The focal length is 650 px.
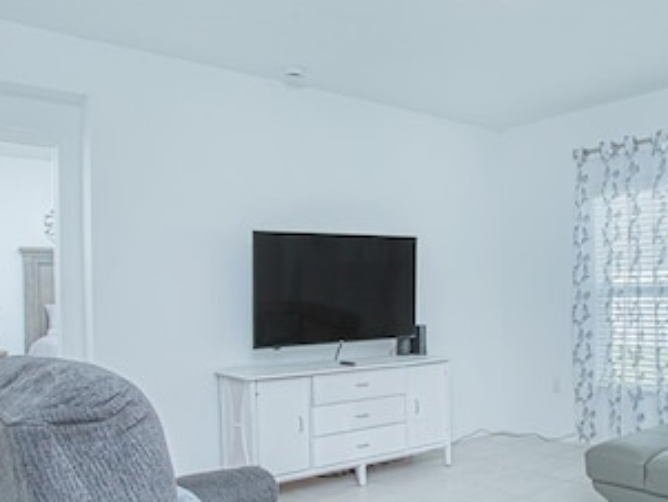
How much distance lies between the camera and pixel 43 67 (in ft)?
12.0

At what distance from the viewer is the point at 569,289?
4.86 metres

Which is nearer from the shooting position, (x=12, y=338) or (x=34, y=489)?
(x=34, y=489)

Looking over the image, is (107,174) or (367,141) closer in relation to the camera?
(107,174)

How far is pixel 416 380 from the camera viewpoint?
4.30 m

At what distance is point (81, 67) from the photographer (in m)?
3.75

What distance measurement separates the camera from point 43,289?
6.65 meters

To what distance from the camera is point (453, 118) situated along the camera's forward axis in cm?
521

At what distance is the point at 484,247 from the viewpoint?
17.7ft

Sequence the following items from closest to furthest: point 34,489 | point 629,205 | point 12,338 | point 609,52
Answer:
point 34,489, point 609,52, point 629,205, point 12,338

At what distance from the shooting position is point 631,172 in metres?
4.45

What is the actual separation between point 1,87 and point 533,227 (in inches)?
145

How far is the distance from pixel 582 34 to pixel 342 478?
301 centimetres

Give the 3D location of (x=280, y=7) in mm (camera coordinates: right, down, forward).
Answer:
(-225, -1122, 3247)

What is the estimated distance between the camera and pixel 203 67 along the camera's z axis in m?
4.10

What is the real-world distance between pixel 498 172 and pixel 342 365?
93.7 inches

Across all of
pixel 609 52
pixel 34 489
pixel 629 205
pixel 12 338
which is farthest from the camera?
pixel 12 338

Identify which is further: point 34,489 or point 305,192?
point 305,192

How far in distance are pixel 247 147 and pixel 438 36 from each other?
1379mm

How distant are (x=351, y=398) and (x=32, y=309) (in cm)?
391

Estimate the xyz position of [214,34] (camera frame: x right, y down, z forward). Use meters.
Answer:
(-0.59, -1.10, 3.62)

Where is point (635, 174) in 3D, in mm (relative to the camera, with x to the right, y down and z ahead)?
(2124, -532, 4425)

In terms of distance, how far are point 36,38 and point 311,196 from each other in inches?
68.2
